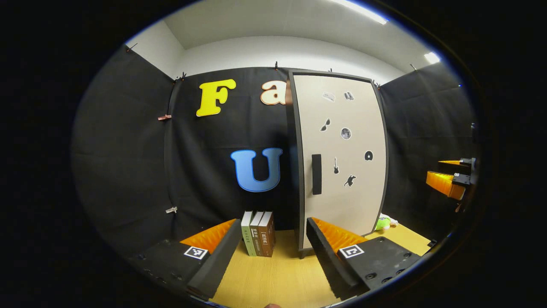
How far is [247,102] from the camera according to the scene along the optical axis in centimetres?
84.2

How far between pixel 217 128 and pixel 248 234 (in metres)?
0.729

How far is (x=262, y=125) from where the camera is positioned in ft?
2.809

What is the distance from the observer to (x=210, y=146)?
82.8 centimetres

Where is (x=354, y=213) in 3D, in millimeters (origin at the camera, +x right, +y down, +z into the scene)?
(330, 267, 437)

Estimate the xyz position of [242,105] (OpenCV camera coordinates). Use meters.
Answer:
(-0.203, -0.383, 0.842)

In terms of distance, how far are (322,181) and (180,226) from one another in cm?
99.2

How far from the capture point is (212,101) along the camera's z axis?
0.813 meters

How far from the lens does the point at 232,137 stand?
84.5 centimetres

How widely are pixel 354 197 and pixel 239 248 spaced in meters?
0.691

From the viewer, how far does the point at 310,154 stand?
43.3 centimetres

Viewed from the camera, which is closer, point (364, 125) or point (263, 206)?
point (364, 125)

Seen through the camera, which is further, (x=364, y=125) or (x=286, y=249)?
(x=286, y=249)

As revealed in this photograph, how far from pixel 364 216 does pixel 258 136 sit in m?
0.778

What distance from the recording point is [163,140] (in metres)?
0.692

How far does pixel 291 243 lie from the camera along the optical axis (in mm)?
662

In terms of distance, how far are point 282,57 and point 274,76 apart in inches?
10.97

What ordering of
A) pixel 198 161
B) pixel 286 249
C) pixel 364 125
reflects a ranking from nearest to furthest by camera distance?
pixel 364 125 → pixel 286 249 → pixel 198 161

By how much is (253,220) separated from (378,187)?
59.0 cm

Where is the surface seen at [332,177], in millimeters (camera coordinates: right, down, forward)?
(203, 86, 430)

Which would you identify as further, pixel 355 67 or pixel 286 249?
pixel 355 67

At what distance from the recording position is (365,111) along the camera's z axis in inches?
16.35

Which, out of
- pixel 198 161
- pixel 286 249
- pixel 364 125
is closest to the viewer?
pixel 364 125
